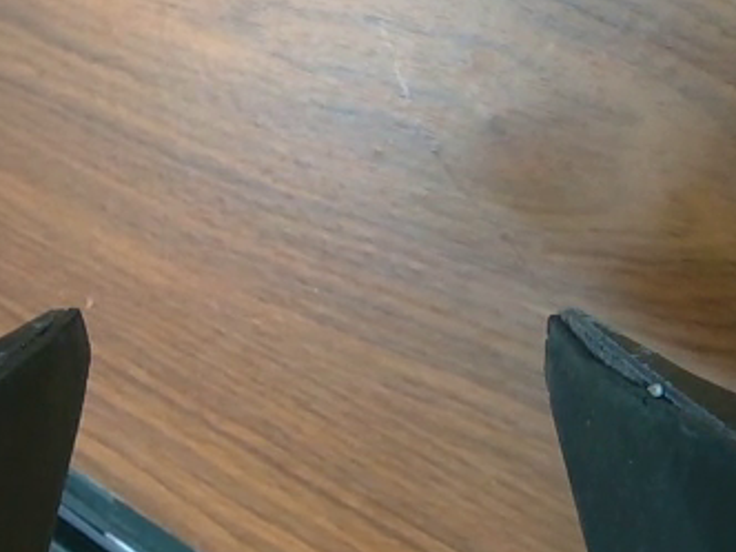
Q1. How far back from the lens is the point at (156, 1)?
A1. 23 centimeters

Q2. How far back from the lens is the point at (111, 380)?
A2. 29 centimeters

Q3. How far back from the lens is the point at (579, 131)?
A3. 19 centimeters

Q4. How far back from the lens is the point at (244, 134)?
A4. 23 centimeters

